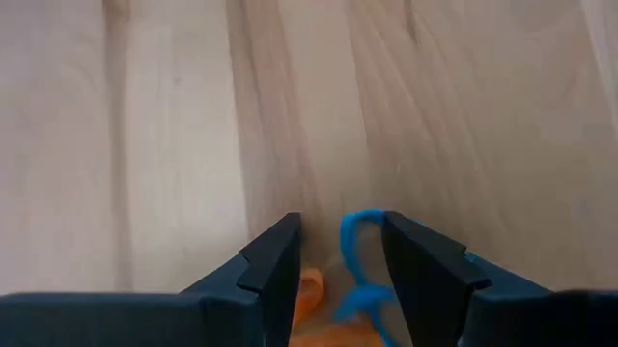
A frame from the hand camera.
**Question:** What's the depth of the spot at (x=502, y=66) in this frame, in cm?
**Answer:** About 11.8 cm

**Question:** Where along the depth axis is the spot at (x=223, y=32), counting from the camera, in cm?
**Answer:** About 11.8 cm

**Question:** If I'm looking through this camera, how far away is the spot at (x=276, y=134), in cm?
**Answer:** About 11.4 cm

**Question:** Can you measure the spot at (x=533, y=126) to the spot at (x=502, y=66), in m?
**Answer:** About 0.026 m

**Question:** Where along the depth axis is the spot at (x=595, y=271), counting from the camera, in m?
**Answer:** About 0.110 m

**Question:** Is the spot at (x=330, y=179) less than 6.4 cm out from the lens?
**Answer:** No

